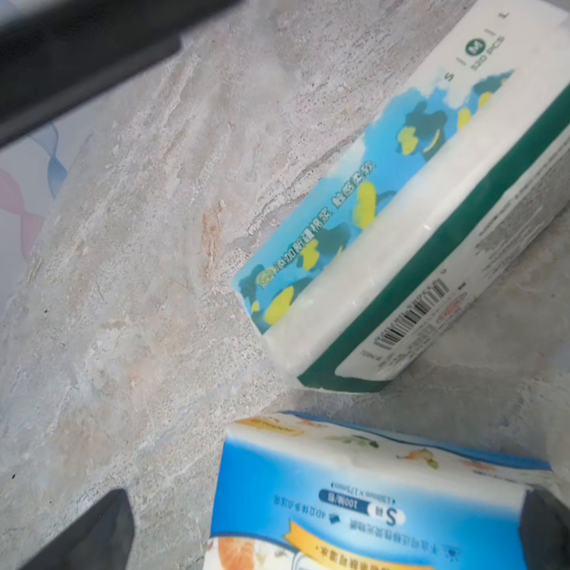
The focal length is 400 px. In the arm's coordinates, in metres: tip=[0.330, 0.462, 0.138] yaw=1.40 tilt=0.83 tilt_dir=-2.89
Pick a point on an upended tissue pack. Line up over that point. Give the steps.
Upended tissue pack: at (457, 176)
Where the gripper would land: (395, 480)
Gap right in the image ≈ 0.030 m
Gap up in the image ≈ 0.096 m
Image right, in the arm's axes = (cos(yaw), sin(yaw)) = (cos(1.40), sin(1.40)) = (0.170, 0.985)
Image up, in the arm's axes = (-sin(yaw), cos(yaw)) = (-0.985, 0.170)
Move = gap right * image right + gap up * image up = 0.030 * (0.170, 0.985) + 0.096 * (-0.985, 0.170) = (-0.089, 0.046) m
Goal = tip + move = (0.330, 0.462) + (-0.089, 0.046) = (0.241, 0.508) m
Distance to move = sqrt((-0.089)^2 + 0.046^2) = 0.100 m
Already lined up (within 0.02 m)? 0.100 >= 0.02, so no
